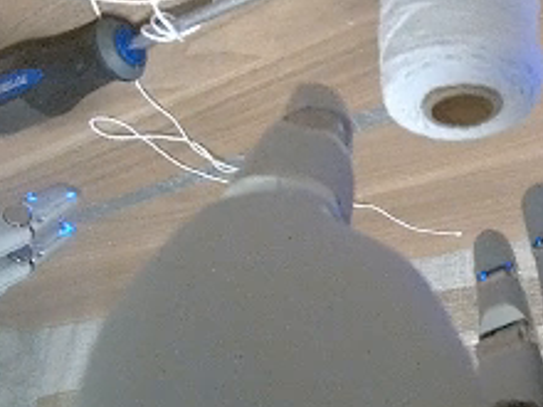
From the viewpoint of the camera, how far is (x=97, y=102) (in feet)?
1.253

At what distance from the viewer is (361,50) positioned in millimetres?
304

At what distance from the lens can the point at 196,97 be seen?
0.365 metres

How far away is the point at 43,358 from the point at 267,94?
32.47 inches

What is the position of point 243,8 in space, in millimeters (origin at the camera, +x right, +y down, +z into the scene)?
(-10, -87, 293)

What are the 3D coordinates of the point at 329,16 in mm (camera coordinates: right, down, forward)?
(31, -86, 286)

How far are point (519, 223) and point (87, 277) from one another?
1.631 feet

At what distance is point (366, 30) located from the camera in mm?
290

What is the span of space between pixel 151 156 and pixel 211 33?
5.74 inches

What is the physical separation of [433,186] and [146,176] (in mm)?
222

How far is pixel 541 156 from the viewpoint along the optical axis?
1.241ft

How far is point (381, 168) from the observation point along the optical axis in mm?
421

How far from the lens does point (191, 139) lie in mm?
409

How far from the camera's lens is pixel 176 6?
0.973 ft

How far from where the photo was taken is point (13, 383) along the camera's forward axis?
39.85 inches

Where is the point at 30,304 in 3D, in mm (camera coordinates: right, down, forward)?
(-305, 130, 851)
